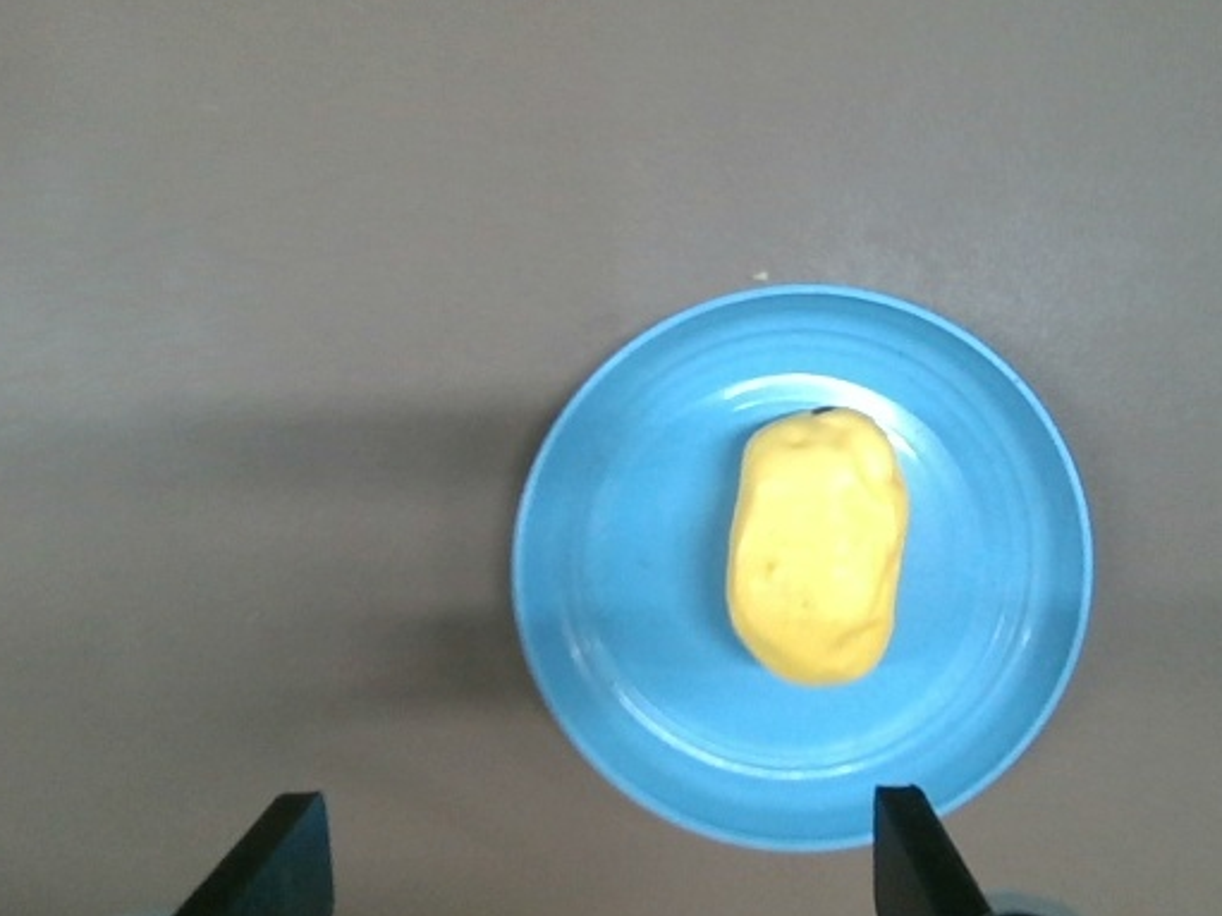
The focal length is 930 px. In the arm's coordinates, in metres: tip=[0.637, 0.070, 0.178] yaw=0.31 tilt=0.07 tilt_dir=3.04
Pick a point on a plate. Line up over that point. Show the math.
Plate: pixel (613, 587)
Where the gripper would land: (659, 594)
Offset right in the picture ≈ -0.017 m
Offset up in the picture ≈ 0.003 m
Picture right, in the arm's axes = (cos(yaw), sin(yaw)) = (cos(0.31), sin(0.31)) = (0.952, 0.305)
Picture up, in the arm's axes = (-sin(yaw), cos(yaw)) = (-0.305, 0.952)
Move = offset right × picture right + offset up × picture up = -0.017 × (0.952, 0.305) + 0.003 × (-0.305, 0.952) = (-0.017, -0.002) m
Goal = tip + move = (0.637, 0.070) + (-0.017, -0.002) = (0.620, 0.068) m
Length of the move = √((-0.017)² + (-0.002)²) = 0.017 m
Lined up to begin with (within 0.02 m)? 0.017 < 0.02, so yes
